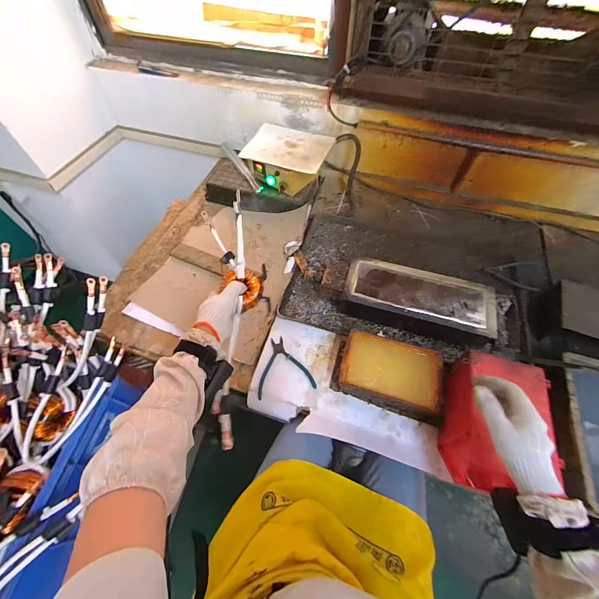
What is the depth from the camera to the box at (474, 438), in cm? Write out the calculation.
Opposite edges: (485, 352), (485, 492)
True span parallel to the image plane ≈ 26.2 cm
Apparent span = 492 - 352 = 140 px
Focal length ≈ 280 px
Depth = focal length × true span / apparent span = 280 × 26.2 / 140 = 52.4 cm
